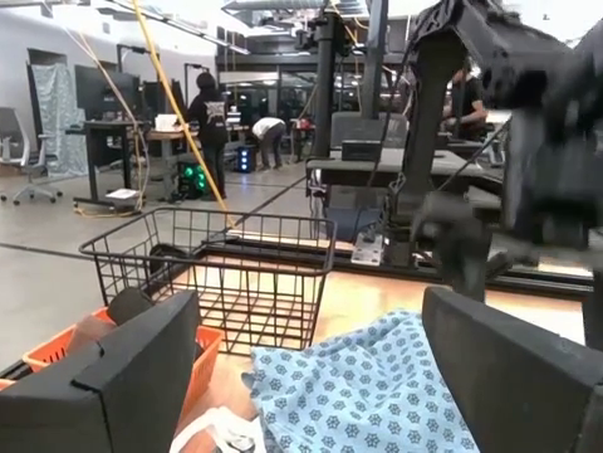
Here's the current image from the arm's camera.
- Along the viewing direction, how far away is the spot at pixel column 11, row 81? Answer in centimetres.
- 485.1 cm.
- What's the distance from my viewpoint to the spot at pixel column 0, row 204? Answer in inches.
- 170.9 in.
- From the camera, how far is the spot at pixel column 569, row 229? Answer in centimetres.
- 29.0 cm.
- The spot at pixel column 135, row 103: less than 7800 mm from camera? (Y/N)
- Y.
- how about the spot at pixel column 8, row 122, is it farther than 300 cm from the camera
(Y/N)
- Y.
